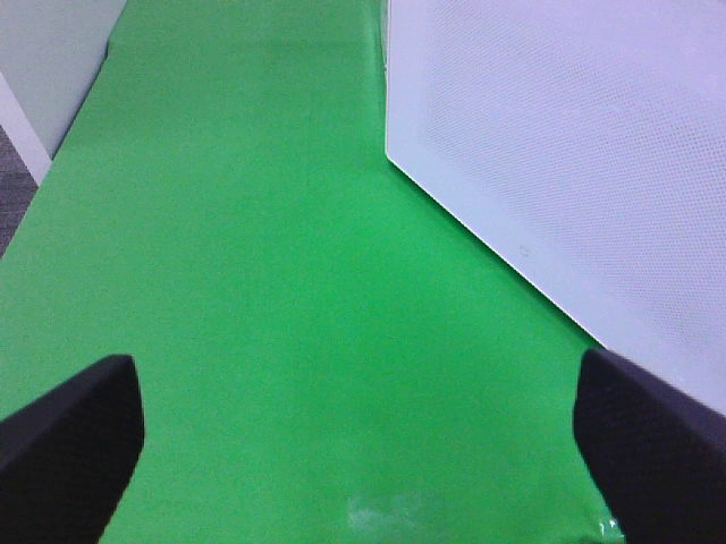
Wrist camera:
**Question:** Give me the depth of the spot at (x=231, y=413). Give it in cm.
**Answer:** 39.1 cm.

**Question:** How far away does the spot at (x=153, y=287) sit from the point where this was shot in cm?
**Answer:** 47.0 cm.

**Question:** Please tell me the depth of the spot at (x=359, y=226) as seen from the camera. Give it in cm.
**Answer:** 51.1 cm.

